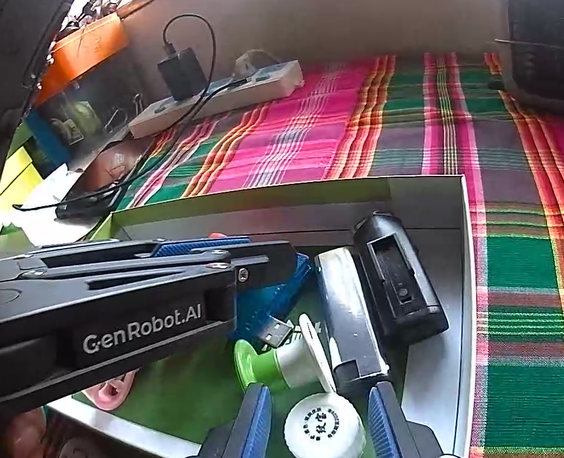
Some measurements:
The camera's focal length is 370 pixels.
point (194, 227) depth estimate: 242 mm
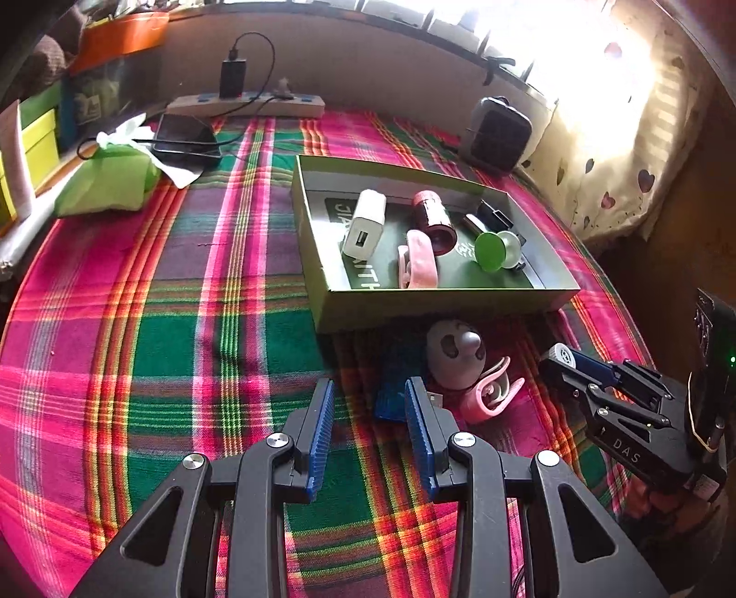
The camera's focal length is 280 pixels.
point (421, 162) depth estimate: 348 mm
